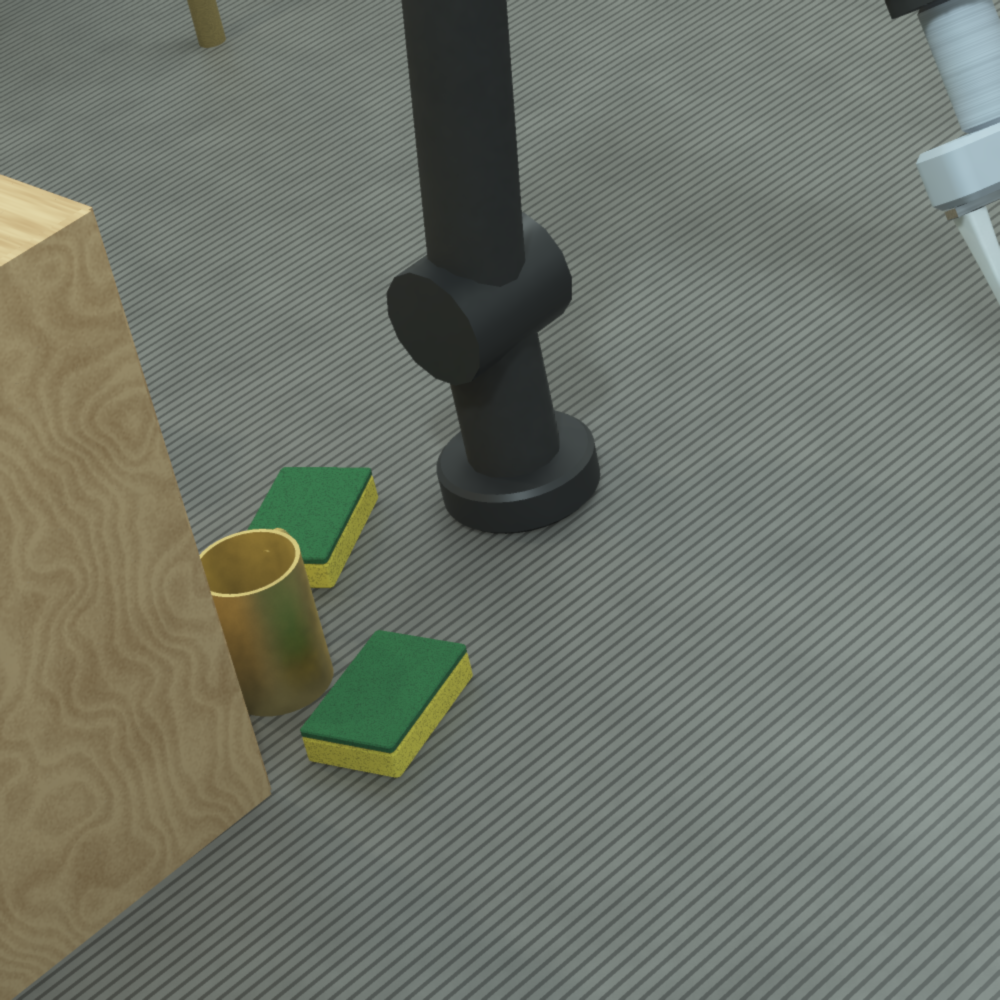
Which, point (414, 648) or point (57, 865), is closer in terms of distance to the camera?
point (57, 865)

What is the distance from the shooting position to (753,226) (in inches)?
90.58

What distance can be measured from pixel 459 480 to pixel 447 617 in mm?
121

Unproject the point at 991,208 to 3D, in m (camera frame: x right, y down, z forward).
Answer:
(0.400, -0.237, 2.253)

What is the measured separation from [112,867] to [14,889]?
0.07 m

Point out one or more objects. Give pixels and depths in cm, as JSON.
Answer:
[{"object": "sponge", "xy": [387, 703], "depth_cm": 182.7}]

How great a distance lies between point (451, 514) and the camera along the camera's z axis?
6.660 feet

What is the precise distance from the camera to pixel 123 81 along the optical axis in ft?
9.07

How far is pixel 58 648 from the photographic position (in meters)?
1.65

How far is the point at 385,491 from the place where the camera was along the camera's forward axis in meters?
2.08

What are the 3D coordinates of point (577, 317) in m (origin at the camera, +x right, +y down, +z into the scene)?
(0.062, -0.147, 2.235)

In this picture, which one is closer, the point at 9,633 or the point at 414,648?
the point at 9,633

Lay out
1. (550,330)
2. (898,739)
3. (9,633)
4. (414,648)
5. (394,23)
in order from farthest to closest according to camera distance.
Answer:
(394,23) → (550,330) → (414,648) → (898,739) → (9,633)

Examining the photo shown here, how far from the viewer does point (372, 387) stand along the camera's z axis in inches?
86.85

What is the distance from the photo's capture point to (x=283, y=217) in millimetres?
2468

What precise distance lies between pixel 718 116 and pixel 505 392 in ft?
1.98

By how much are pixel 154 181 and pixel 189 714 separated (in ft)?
3.10

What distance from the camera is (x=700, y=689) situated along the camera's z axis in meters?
1.82
